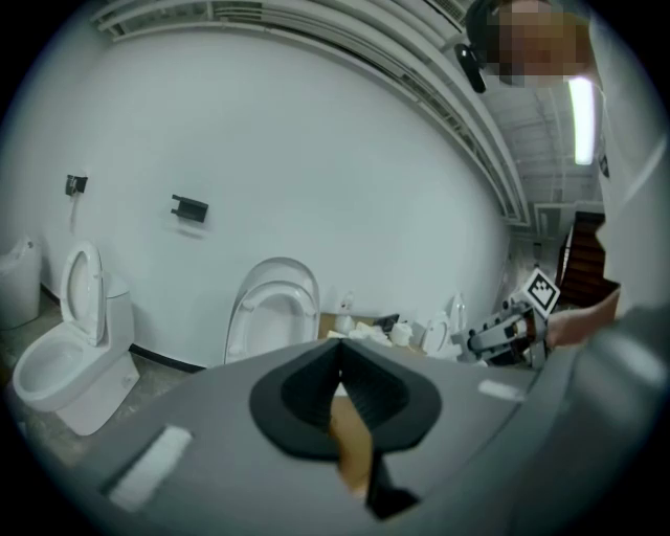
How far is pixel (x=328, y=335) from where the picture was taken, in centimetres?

71.1 centimetres, roughly.

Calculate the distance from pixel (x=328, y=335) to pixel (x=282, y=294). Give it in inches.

My estimate is 12.2 inches.

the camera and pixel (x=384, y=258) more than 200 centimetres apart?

No

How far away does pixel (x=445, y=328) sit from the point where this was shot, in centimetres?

It's roughly 113.6 centimetres from the lens.

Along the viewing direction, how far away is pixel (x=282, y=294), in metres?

Roughly 0.576 metres.

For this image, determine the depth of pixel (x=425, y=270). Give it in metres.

Estimated at 1.352 metres.

